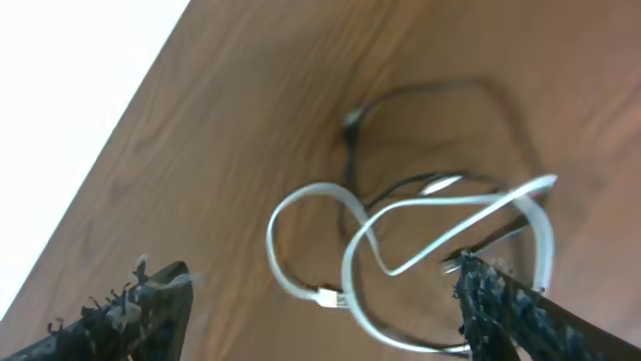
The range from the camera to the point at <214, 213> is 37 centimetres.
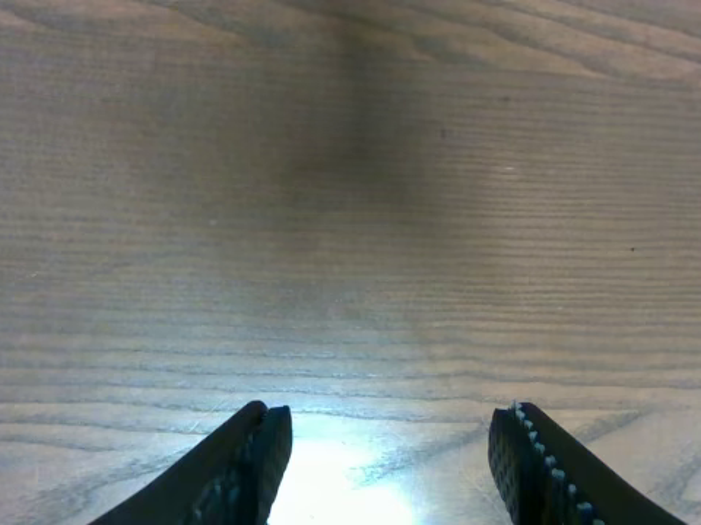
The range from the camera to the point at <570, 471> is 6 centimetres.
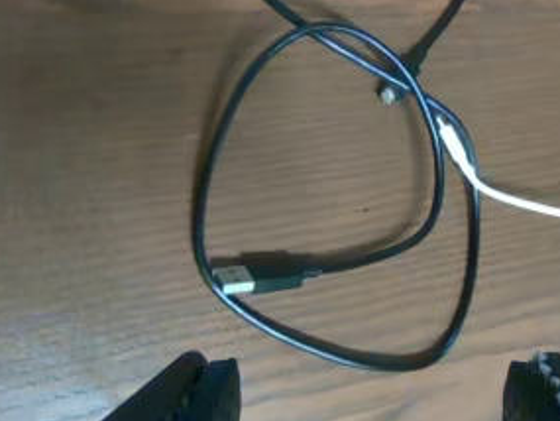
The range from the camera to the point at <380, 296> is 28 centimetres.
